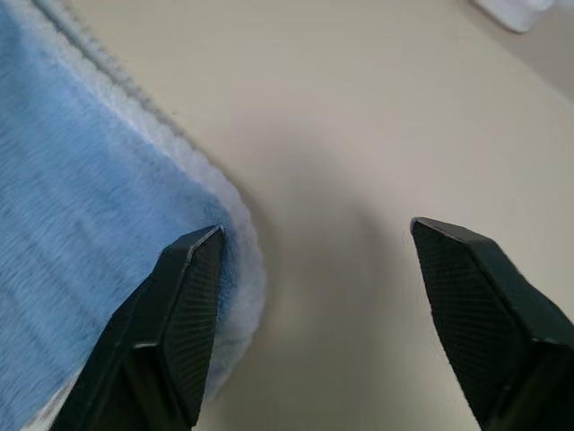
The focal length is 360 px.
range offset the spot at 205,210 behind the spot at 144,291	5cm
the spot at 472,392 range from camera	7cm
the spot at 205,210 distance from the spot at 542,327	9cm
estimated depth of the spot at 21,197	11cm
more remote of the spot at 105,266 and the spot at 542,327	the spot at 105,266
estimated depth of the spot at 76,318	10cm
